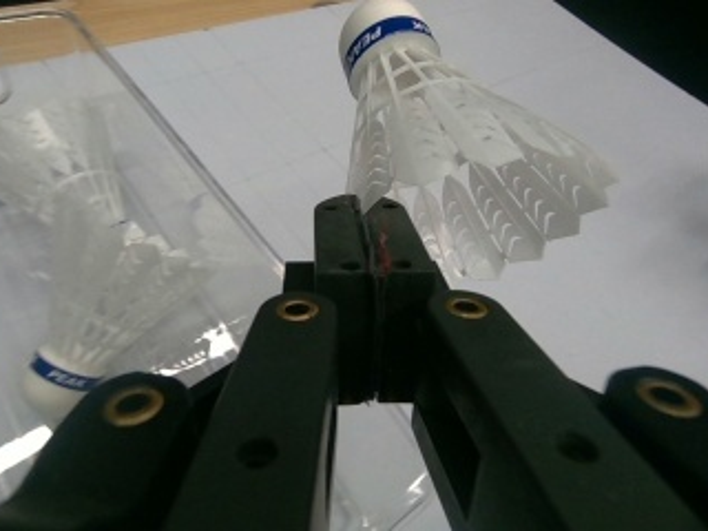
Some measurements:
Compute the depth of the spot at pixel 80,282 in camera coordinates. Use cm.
~16 cm

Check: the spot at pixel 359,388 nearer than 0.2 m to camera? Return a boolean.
True

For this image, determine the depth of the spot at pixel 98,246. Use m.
~0.15 m

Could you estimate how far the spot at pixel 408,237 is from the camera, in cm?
~10 cm

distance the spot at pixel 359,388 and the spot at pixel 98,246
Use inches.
~4 in

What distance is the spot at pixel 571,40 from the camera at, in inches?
~20 in

